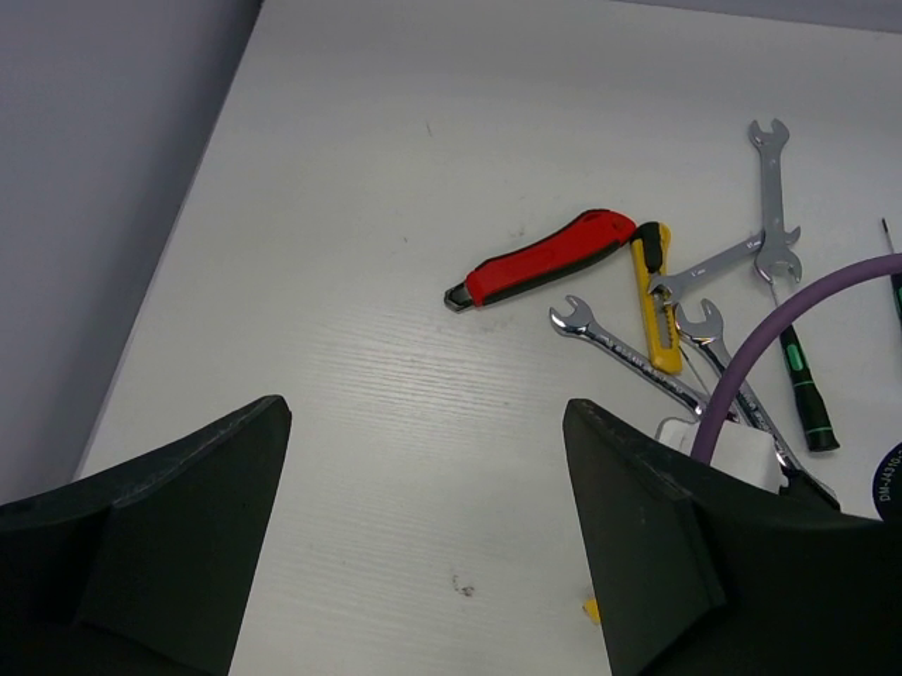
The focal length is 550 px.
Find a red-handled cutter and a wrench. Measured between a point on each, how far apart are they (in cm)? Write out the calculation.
Red-handled cutter: pixel (596, 233), depth ≈ 42.7 cm
Wrench: pixel (775, 259), depth ≈ 43.0 cm
Offset across the image ≈ 14.4 cm
Depth offset = 43.0 - 42.7 = 0.3 cm
Total distance = √(offset across the image² + depth offset²) = √(14.4² + 0.3²) = 14.4 cm
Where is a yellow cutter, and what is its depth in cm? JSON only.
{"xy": [650, 245], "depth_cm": 43.2}
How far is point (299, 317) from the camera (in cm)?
43.1
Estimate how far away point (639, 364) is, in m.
0.41
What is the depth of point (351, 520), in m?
0.38
